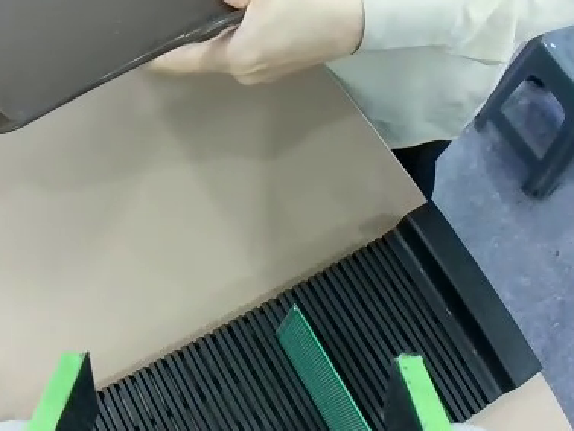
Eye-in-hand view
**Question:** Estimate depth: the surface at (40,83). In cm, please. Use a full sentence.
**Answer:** The surface at (40,83) appears at a camera distance of 34.7 cm.

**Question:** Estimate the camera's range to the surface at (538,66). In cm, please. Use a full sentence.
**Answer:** From the lens, the surface at (538,66) is about 126.3 cm away.

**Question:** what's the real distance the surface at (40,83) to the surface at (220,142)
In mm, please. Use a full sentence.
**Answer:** Measured in 3D, the distance from the surface at (40,83) to the surface at (220,142) is 231 mm.

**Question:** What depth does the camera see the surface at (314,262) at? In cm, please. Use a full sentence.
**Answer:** Along the camera's viewing axis, the surface at (314,262) is 50.5 cm out.

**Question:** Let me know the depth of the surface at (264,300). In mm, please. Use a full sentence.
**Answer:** In this image, the depth of the surface at (264,300) is roughly 492 mm.

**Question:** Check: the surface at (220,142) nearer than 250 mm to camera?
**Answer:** No

